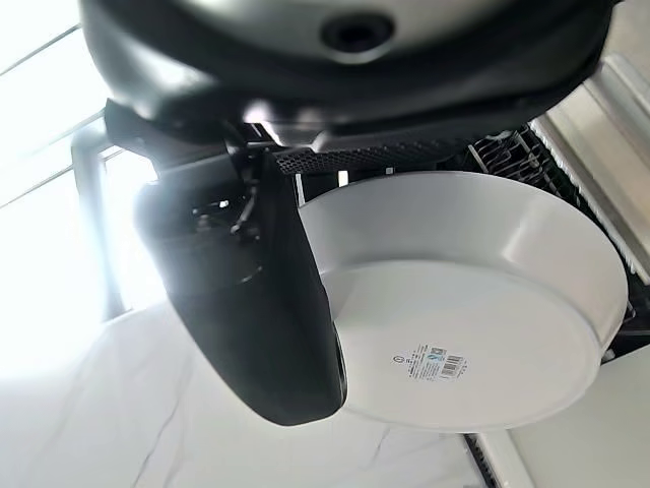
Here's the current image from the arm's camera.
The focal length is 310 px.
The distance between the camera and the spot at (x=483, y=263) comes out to 12.2 centimeters.
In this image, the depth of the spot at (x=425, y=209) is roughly 12.4 centimeters.
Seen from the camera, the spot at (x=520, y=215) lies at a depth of 12.3 centimeters.
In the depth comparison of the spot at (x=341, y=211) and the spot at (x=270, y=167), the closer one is the spot at (x=270, y=167).
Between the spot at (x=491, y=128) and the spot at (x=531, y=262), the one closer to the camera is the spot at (x=491, y=128).
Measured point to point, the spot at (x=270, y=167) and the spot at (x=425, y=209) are 7.8 centimeters apart.
